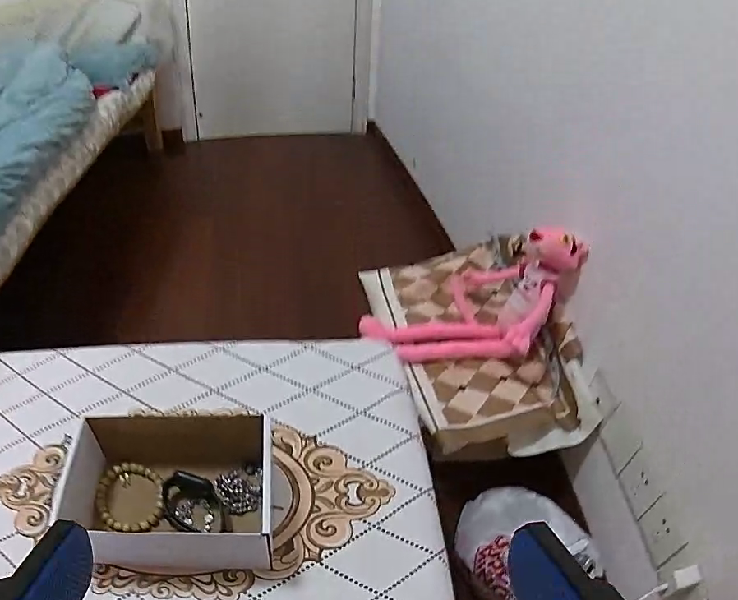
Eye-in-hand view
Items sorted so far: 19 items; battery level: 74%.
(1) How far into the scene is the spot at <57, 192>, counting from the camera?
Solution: Approximately 1.057m
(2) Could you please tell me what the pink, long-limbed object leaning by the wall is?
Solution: It is a pink panther plush toy.
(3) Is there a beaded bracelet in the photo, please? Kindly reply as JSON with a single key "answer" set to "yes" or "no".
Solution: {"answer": "yes"}
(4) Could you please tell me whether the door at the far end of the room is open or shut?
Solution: It is shut.
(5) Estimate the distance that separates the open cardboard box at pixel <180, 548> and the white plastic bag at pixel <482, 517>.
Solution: Approximately 0.612m
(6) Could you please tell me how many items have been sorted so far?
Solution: So far, 19 items have been sorted.
